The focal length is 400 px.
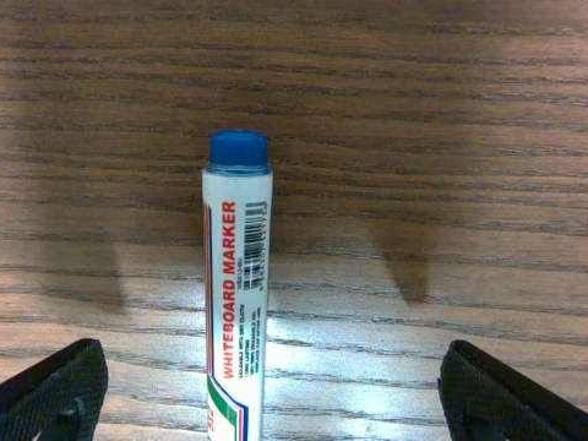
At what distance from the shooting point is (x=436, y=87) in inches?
3.77

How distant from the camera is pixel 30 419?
0.07 m

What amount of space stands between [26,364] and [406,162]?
0.395 feet

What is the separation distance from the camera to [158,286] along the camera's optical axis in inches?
4.18

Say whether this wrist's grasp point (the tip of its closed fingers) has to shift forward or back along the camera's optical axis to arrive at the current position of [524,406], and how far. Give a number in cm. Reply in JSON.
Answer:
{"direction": "back", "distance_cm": 2.8}

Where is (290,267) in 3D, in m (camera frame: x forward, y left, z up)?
(0.106, 0.001, -0.013)

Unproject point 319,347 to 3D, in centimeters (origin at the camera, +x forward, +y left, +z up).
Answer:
(11.3, -0.7, -3.6)

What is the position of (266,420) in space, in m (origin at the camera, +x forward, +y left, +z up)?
(0.119, 0.008, -0.060)

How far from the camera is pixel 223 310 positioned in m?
0.09

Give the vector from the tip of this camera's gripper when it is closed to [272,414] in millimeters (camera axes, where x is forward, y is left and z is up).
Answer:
(24, 0, -24)

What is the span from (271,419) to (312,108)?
0.297ft

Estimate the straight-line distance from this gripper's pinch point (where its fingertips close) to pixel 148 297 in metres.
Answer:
0.04

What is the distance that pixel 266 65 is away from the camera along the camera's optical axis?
9.3 centimetres

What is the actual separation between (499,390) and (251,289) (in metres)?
0.05

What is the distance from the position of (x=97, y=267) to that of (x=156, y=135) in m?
0.04

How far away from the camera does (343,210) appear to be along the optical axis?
0.10m

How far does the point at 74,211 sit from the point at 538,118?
11.8 cm

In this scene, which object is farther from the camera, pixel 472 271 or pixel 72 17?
pixel 472 271

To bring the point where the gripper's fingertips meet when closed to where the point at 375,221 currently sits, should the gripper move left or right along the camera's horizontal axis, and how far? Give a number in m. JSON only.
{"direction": "right", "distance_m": 0.028}

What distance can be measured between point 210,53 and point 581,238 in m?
0.11

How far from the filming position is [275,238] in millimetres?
103

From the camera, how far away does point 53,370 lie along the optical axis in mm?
73

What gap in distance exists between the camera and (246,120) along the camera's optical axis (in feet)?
0.31
